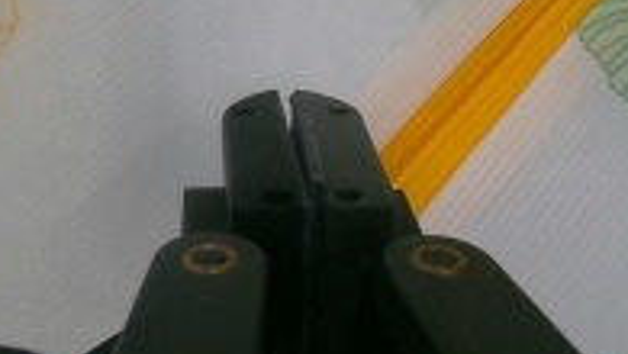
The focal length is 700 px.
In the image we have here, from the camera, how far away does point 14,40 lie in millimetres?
122

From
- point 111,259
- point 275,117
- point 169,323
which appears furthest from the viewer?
point 111,259

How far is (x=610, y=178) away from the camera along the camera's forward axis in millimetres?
118

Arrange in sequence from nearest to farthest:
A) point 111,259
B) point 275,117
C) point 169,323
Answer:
1. point 169,323
2. point 275,117
3. point 111,259

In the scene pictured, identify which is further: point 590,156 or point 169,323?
point 590,156

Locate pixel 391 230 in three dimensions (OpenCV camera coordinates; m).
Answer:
(0.008, 0.006, 0.078)

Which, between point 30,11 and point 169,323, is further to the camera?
point 30,11

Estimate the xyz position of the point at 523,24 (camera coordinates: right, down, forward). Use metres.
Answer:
(0.037, -0.027, 0.129)

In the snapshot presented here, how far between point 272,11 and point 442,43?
0.103ft

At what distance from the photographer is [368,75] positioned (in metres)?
0.127

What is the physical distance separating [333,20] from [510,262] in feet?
0.171

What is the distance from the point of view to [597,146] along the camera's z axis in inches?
4.73

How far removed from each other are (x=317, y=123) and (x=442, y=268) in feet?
0.090

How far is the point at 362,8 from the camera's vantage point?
13.0 cm

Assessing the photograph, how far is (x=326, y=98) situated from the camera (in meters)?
0.098

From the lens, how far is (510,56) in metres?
0.127

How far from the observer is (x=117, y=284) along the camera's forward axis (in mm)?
114

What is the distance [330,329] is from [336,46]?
6.3 cm

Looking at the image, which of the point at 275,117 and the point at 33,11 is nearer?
the point at 275,117

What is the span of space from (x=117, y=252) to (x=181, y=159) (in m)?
0.019

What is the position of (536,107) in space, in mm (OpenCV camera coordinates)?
(37, -12, 123)

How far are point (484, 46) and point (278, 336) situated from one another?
7.2 centimetres

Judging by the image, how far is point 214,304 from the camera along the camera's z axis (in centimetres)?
6.5
